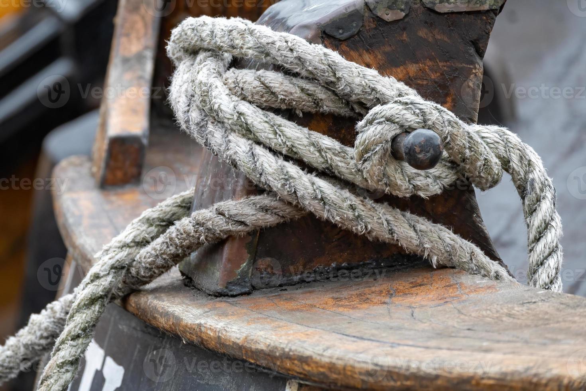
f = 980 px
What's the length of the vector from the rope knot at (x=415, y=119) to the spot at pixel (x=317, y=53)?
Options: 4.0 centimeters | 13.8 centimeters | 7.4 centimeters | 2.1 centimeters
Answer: 13.8 centimeters
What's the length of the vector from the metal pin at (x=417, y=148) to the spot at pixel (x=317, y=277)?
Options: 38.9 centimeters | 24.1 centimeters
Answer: 24.1 centimeters
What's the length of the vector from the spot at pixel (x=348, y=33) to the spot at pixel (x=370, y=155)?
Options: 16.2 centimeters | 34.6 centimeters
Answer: 16.2 centimeters
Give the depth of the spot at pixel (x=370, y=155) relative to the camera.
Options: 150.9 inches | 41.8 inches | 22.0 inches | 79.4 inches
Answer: 41.8 inches
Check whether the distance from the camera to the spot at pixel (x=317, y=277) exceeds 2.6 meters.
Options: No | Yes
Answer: No
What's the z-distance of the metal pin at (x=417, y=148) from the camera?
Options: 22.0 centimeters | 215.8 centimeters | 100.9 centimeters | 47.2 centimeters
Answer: 100.9 centimeters
